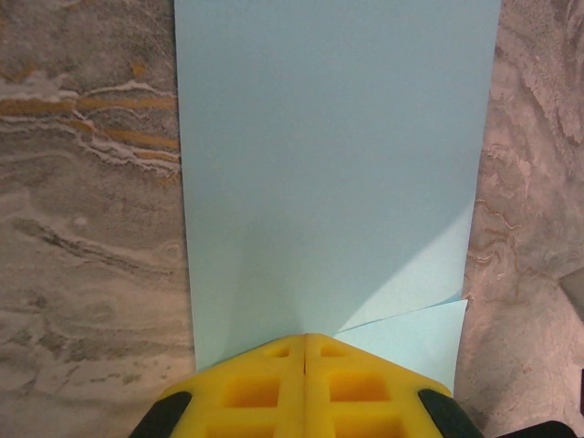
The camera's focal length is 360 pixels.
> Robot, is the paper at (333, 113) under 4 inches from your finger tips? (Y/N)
Y.
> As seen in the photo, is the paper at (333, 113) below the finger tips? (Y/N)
N.
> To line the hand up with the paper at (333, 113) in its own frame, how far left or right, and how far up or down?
Right 0.3 inches and up 2.2 inches.
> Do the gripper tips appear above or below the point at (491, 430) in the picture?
Above.
